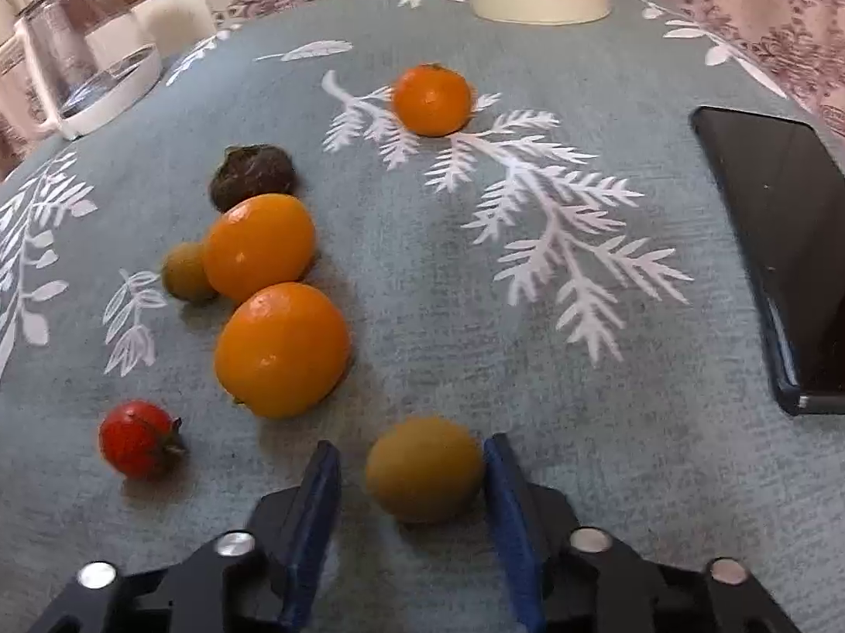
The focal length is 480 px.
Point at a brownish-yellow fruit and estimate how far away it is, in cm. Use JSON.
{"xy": [426, 465], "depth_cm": 10.7}
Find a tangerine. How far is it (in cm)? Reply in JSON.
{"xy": [284, 347], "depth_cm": 12.7}
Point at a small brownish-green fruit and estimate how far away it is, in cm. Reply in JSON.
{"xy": [185, 280], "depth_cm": 17.3}
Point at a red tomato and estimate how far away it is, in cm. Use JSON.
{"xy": [138, 437], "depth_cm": 12.9}
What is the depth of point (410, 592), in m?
0.104
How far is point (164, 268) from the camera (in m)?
0.176
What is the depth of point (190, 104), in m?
0.342
